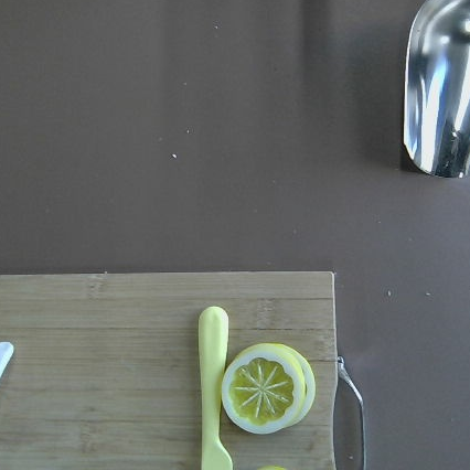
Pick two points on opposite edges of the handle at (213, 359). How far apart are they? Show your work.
Real span ≈ 9.3 cm
Opposite edges: (213, 307), (213, 438)
Span in the image = 438 - 307 = 131 px
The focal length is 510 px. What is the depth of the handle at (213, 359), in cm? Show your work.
Distance from the camera = focal length · real span / span in the image = 510 · 9.3 / 131 = 36.2 cm
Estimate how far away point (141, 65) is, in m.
0.45
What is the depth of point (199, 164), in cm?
42.6
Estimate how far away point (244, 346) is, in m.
0.38
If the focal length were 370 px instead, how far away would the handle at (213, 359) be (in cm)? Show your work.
Distance from the camera = focal length · real span / span in the image = 370 · 9.3 / 131 = 26.3 cm
